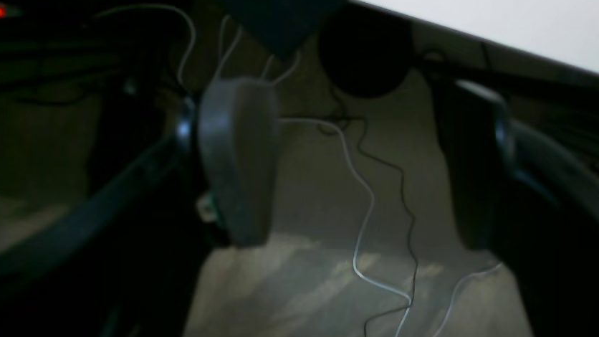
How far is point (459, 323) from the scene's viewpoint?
1.21m

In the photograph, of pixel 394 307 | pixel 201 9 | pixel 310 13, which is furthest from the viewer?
pixel 394 307

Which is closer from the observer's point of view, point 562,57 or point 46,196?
point 562,57

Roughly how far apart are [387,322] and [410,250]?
0.794ft

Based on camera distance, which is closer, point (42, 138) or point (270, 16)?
point (270, 16)

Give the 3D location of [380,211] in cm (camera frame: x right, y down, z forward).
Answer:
(22.2, 11.7, 105.2)

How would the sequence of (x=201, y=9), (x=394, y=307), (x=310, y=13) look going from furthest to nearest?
(x=394, y=307), (x=201, y=9), (x=310, y=13)

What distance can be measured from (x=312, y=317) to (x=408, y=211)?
16.03 inches

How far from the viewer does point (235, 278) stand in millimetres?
1080

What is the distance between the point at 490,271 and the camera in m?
1.16

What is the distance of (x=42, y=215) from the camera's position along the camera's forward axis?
0.98 meters

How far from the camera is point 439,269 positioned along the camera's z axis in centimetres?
113.6

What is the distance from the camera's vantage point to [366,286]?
1.13 meters

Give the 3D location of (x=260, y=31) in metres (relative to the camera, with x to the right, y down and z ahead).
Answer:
(-0.015, -0.056, 0.162)

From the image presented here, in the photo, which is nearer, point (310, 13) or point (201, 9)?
point (310, 13)

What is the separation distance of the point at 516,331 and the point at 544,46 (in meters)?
1.38

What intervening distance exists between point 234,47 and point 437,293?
0.90m

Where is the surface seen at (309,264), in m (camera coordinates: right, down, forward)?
(0.032, 0.258, 1.087)

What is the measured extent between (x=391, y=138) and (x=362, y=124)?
0.09 metres

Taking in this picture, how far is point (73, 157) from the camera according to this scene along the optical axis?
3.082ft

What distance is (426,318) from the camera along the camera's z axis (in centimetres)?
119.0

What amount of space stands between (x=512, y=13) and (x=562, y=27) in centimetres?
2.8

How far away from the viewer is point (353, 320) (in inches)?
45.78
